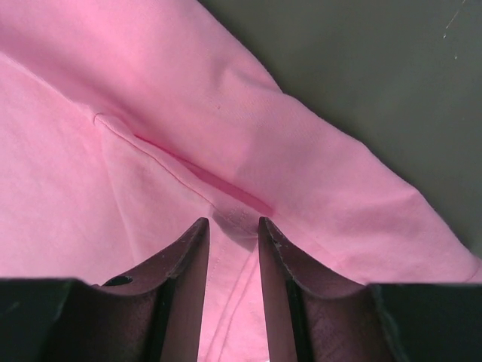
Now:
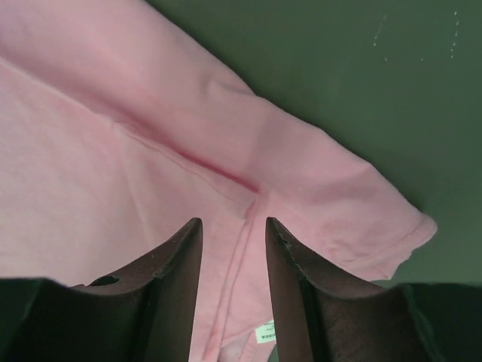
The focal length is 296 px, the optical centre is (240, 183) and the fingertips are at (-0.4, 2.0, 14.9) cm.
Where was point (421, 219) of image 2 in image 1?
[475, 268]
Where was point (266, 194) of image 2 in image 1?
[284, 216]
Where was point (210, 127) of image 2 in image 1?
[220, 128]
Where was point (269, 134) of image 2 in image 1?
[294, 143]
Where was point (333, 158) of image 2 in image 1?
[371, 180]
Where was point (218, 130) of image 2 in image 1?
[229, 134]
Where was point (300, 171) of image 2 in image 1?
[328, 192]
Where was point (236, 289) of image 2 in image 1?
[236, 318]
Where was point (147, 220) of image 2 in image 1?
[134, 234]
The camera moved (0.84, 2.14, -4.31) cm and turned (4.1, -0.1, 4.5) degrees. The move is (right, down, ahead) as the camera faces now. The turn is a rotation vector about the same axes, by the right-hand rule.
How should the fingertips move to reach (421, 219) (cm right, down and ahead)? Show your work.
Match in image 1: (475, 268)
Lens distortion: small
With the camera's turn undone = (475, 268) rotated by (-4.1, 0.1, -4.5) degrees = (488, 272)
Disparity in x = 488 - 421 = 67 px
Pixels from centre = 488 - 240 = 248 px
Depth = (focal length * move right - pixels from centre * move ahead) / disparity = (296 * 0.84 - 248 * (-4.31)) / 67 = (248.64 - (-1068.88)) / 67 = 1317.52 / 67 = 19.7 cm
Right of the camera: about 12.2 cm
Down from the camera: about 2.4 cm
From the fingertips = (right, down, depth) - fingertips = (12.2, 2.4, 19.7) - (-0.4, 2.0, 14.9) = (12.6, 0.4, 4.8) cm
Between the fingers? no
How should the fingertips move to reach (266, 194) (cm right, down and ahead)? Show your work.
Match in image 1: (284, 216)
Lens distortion: small
With the camera's turn undone = (284, 216) rotated by (-4.1, 0.1, -4.5) degrees = (288, 234)
Disparity in y = 234 - 194 = 40 px
Pixels from centre = 234 - 183 = 51 px
Depth = (focal length * move down - pixels from centre * move ahead) / disparity = (296 * 2.14 - 51 * (-4.31)) / 40 = (633.44 - (-219.81)) / 40 = 853.25 / 40 = 21.3 cm
Right of the camera = (x - centre x) * depth / focal length = (266 - 240) * 21.3 / 296 = 1.9 cm
Down from the camera = (y - centre y) * depth / focal length = (194 - 183) * 21.3 / 296 = 0.8 cm
From the fingertips = (right, down, depth) - fingertips = (1.9, 0.8, 21.3) - (-0.4, 2.0, 14.9) = (2.3, -1.2, 6.4) cm
Between the fingers? no
